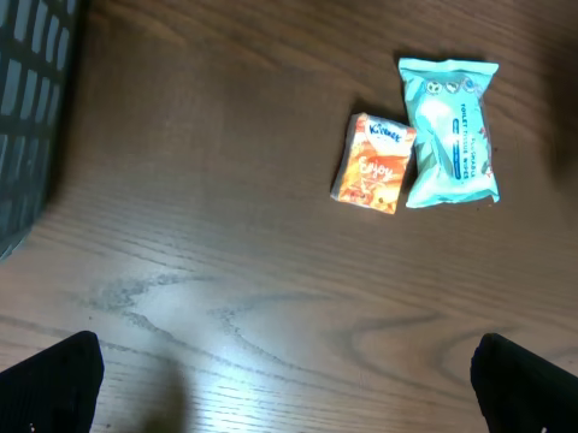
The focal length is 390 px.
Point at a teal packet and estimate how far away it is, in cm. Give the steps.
Location: (446, 84)
Opposite edges: (448, 60), (449, 202)
Span in pixels = sqrt((449 - 448)**2 + (202 - 60)**2) = 142 px
Real span ~ 11.8 cm
Depth = focal length * real span / span in pixels = 390 * 11.8 / 142 = 32.4 cm
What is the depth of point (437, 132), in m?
0.313
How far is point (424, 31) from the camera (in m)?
0.336
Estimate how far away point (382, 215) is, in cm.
35.2
